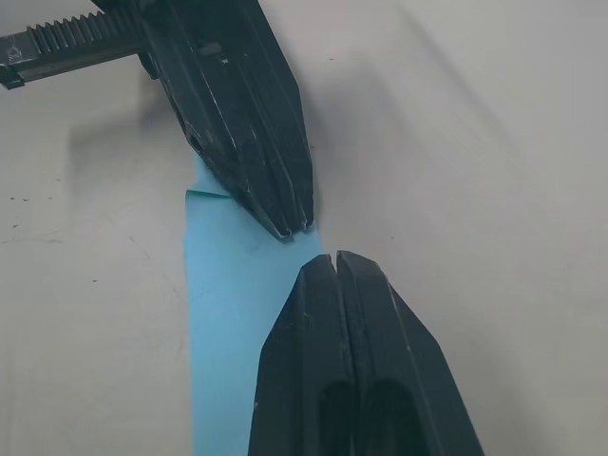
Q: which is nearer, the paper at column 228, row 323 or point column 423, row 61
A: paper at column 228, row 323
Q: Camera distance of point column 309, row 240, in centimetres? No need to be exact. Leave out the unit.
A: 11
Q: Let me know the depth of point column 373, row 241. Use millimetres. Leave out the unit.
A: 118
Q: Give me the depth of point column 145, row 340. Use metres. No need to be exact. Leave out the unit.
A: 0.10
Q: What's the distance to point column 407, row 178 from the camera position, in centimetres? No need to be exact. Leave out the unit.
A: 13
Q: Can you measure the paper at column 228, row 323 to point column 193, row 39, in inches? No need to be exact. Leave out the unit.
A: 3
